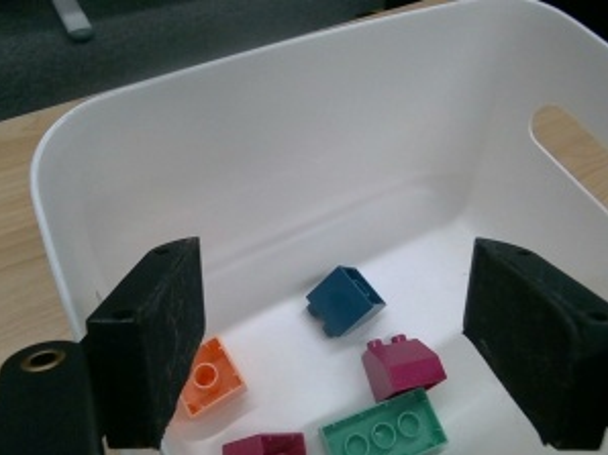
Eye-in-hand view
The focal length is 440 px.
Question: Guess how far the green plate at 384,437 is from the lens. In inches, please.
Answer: 9.3

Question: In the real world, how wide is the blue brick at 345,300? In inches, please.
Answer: 1.4

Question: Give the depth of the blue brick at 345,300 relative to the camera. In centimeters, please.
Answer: 25.7

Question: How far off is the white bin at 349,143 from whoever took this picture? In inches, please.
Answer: 10.3

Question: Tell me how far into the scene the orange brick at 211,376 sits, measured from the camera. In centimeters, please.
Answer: 23.1

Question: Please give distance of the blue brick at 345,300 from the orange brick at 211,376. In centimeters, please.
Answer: 8.6

